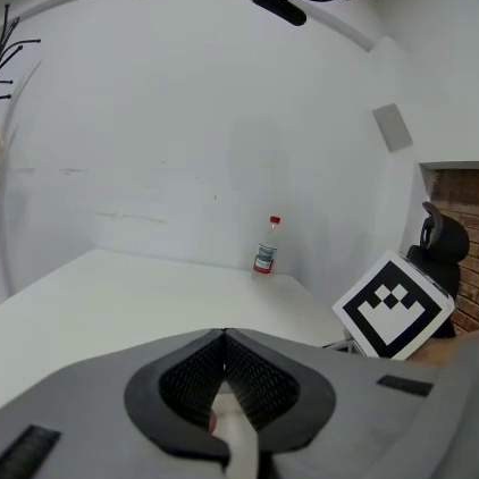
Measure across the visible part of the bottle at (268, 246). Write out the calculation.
Real span ≈ 19.8 cm
Edge pixels: (261, 273), (277, 217)
Span in pixels = sqrt((277 - 261)^2 + (273 - 217)^2) = 58 px
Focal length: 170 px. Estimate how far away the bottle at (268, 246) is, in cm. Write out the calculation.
Depth = focal length * real span / span in pixels = 170 * 19.8 / 58 = 58.0 cm
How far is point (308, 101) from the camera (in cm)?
57.0
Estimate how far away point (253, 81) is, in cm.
53.4
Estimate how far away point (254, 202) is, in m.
0.638
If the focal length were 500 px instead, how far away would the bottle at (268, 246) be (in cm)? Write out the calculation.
Depth = focal length * real span / span in pixels = 500 * 19.8 / 58 = 170.7 cm
